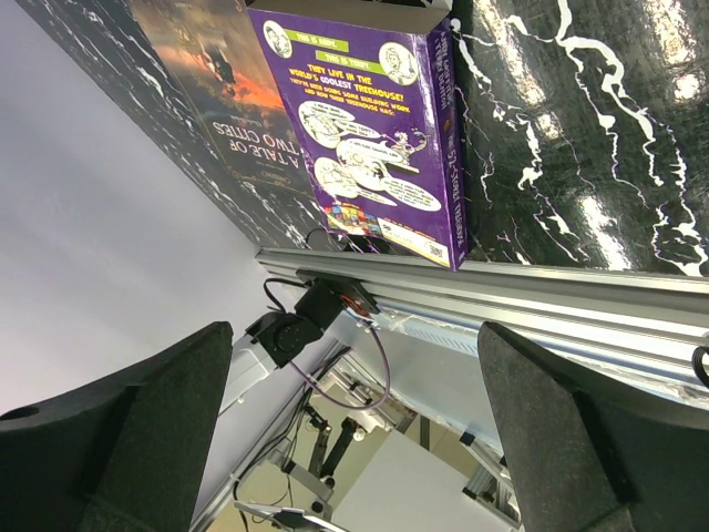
Input: Determine the additional camera distance of the surface at (360, 206) over the surface at (595, 31). Report lengths in cm. Digits only.
Output: 19.5
Input: Camera-to-surface at (149, 446) range? Report lengths in cm. Digits only.
Output: 9.0
Input: Let me check the distance from the surface at (445, 237) to the surface at (201, 223). Report lengths in cm. Digits only.
Output: 67.2
Input: Estimate, in the real 3D scene, the distance from the surface at (360, 206) to the surface at (149, 446). Report lengths in cm. Digits only.
Output: 29.0
Input: What distance is there between the surface at (85, 100) and the surface at (595, 31)? Report lengths in cm. Digits only.
Output: 83.3
Input: Could you estimate how far the surface at (85, 100) is from the camera? Report lengths in cm. Digits only.
Output: 74.4
